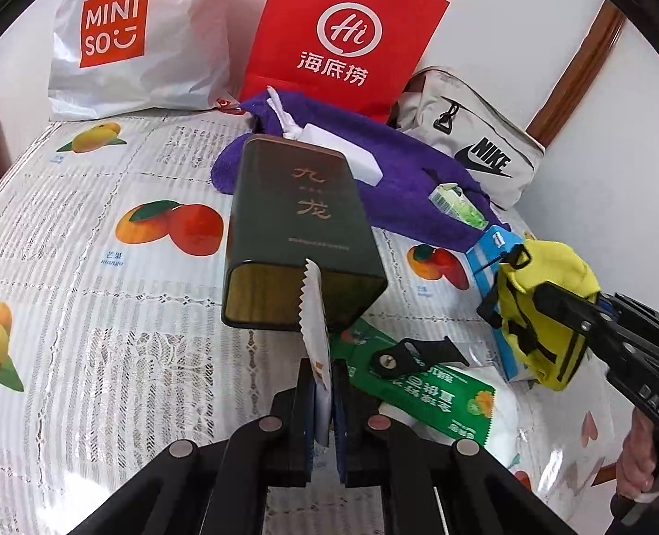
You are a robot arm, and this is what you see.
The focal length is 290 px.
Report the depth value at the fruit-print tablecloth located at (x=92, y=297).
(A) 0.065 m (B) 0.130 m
(B) 0.130 m
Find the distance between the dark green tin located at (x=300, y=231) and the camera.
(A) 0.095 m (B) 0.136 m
(B) 0.136 m
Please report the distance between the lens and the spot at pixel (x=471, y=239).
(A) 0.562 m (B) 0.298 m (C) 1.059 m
(B) 0.298 m
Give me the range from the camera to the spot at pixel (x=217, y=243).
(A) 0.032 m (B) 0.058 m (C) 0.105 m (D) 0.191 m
(D) 0.191 m
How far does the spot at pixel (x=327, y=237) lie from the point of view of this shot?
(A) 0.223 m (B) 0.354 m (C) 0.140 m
(C) 0.140 m
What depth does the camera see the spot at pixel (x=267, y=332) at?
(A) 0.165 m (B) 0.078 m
(A) 0.165 m
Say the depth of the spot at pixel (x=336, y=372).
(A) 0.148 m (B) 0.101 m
(B) 0.101 m
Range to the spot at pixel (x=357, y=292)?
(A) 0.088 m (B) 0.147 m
(B) 0.147 m
